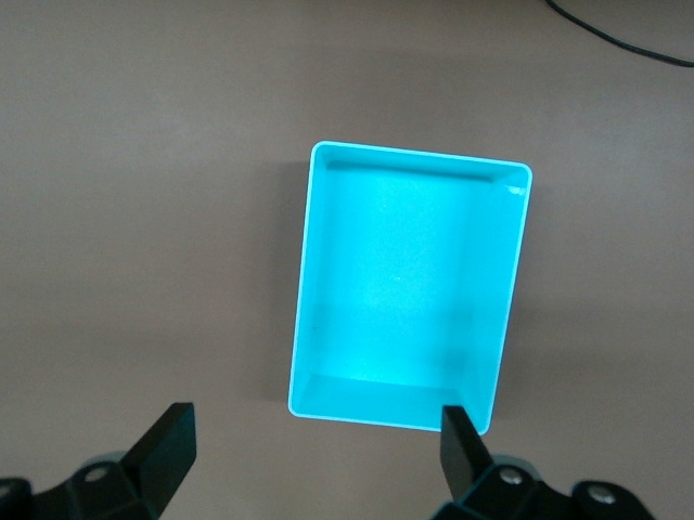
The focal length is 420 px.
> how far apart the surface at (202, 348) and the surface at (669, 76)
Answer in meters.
Roughly 0.707 m in a straight line.
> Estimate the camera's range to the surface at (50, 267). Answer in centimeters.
Around 57.3 cm.
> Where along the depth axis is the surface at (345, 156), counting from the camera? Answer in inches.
Somewhere near 19.6 in.
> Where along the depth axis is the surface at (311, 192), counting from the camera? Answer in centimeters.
Approximately 45.7 cm.
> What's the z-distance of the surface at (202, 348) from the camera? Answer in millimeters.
Around 587 mm.
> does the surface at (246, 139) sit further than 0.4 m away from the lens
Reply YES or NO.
YES
